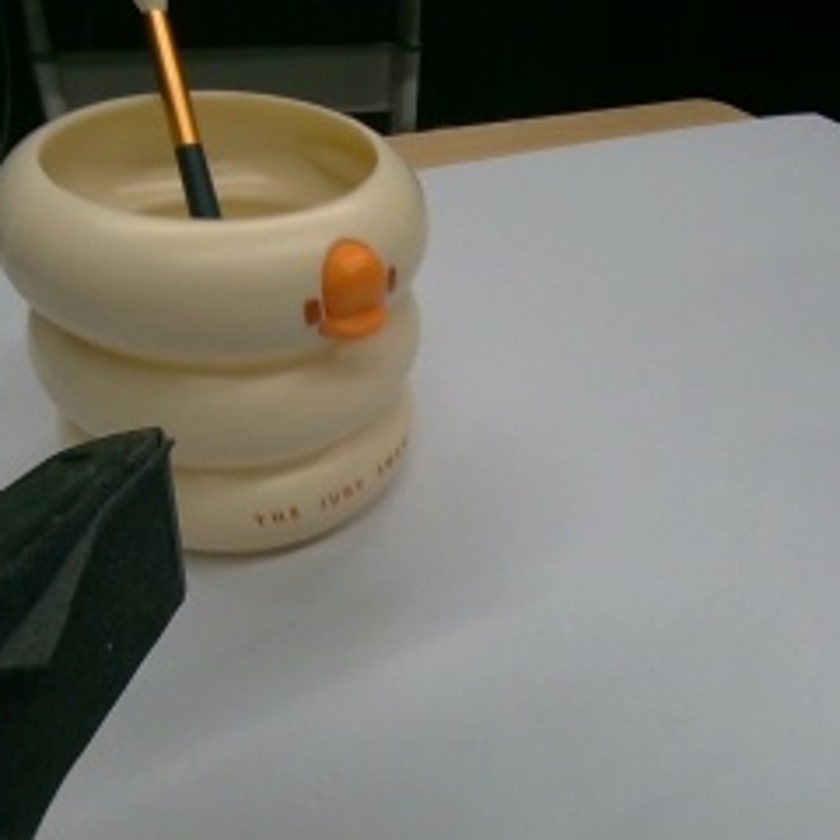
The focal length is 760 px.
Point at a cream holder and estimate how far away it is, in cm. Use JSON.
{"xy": [229, 327], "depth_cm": 15.9}
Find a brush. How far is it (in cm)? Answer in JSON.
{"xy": [201, 201], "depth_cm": 19.9}
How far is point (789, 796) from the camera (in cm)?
17.8
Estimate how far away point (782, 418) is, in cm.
29.3
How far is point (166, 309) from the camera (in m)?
0.156
